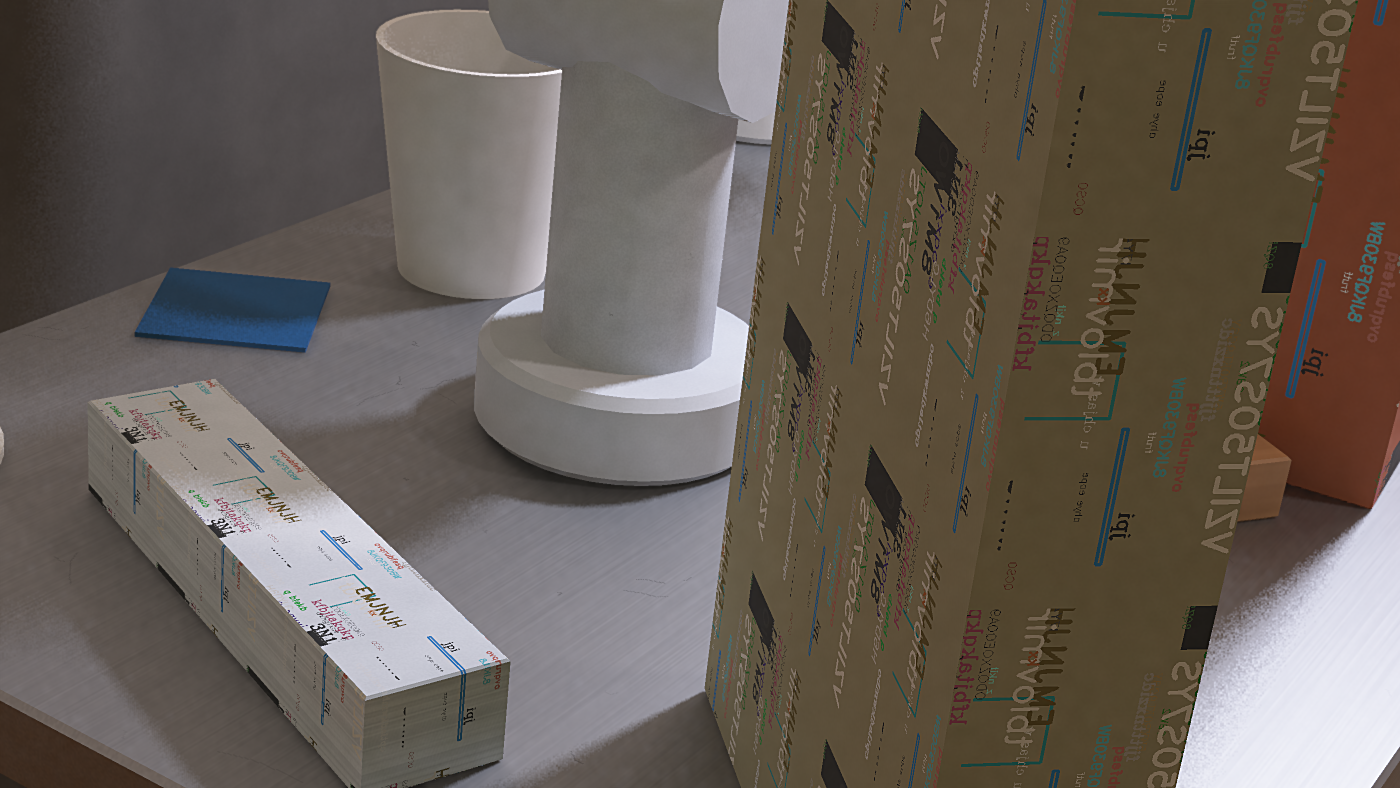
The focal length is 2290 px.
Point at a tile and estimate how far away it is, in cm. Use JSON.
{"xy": [234, 310], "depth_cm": 92.1}
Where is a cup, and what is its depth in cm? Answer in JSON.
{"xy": [467, 154], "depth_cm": 92.5}
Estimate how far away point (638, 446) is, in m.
0.814
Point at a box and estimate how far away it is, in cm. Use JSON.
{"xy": [299, 588], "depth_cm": 67.0}
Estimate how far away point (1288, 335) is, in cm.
86.0
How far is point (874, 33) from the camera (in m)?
0.539
